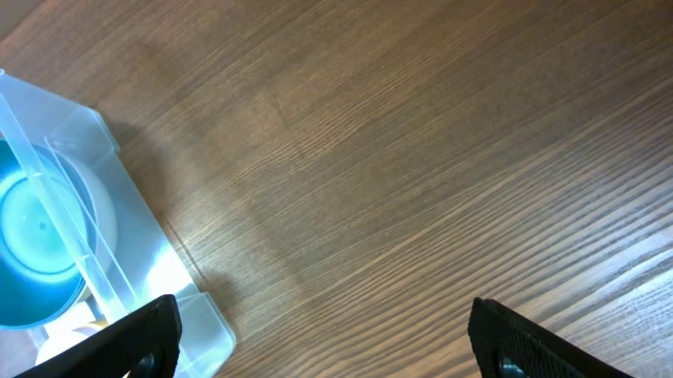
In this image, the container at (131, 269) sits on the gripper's left.
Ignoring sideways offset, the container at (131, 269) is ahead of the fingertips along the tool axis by 0.172m.
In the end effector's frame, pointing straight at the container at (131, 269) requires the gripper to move down.
